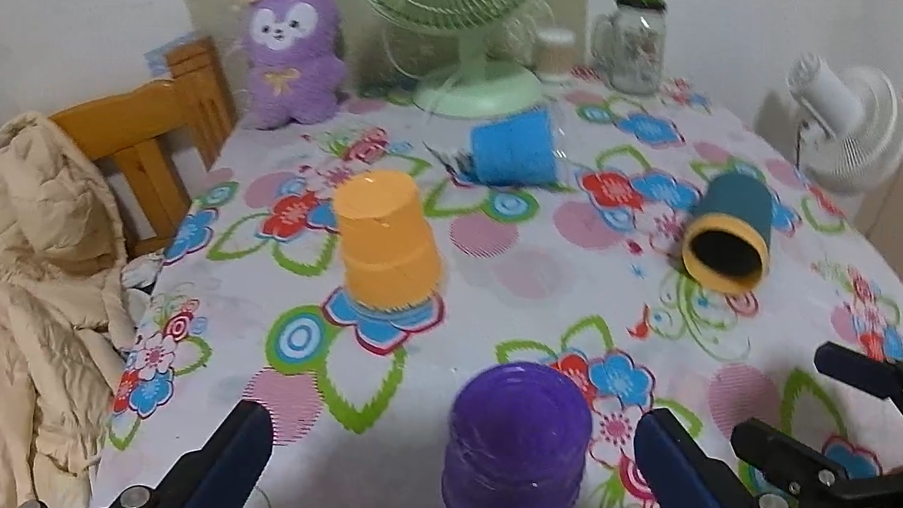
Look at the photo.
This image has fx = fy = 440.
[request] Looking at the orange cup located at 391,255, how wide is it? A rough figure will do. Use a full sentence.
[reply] A gripper closing on the orange cup located at 391,255 needs an opening of about 58 millimeters.
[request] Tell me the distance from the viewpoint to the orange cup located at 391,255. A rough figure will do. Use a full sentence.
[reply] Relative to the camera, the orange cup located at 391,255 sits at a depth of 263 millimeters.
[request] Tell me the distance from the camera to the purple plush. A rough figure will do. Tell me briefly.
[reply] The depth of the purple plush is 464 millimeters.
